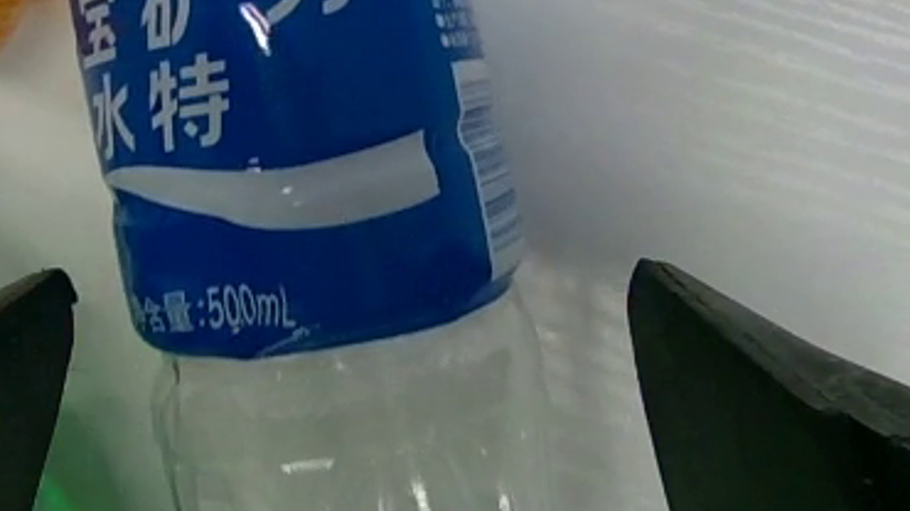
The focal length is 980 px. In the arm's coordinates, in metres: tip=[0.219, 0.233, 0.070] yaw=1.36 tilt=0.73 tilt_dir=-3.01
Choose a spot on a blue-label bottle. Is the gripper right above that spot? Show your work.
Blue-label bottle: pixel (281, 131)
Going straight down, the gripper lands at: (349, 287)
Offset right in the picture ≈ -0.003 m
Offset up in the picture ≈ 0.027 m
Picture right, in the arm's axes = (cos(yaw), sin(yaw)) = (cos(1.36), sin(1.36)) = (0.209, 0.978)
Picture up, in the arm's axes = (-sin(yaw), cos(yaw)) = (-0.978, 0.209)
Move = offset right * picture right + offset up * picture up = -0.003 * (0.209, 0.978) + 0.027 * (-0.978, 0.209) = (-0.027, 0.003) m
New position = tip + move = (0.219, 0.233) + (-0.027, 0.003) = (0.192, 0.236) m
Distance to move = sqrt((-0.027)^2 + 0.003^2) = 0.027 m
Lined up (within 0.02 m)? 0.027 >= 0.02, so no
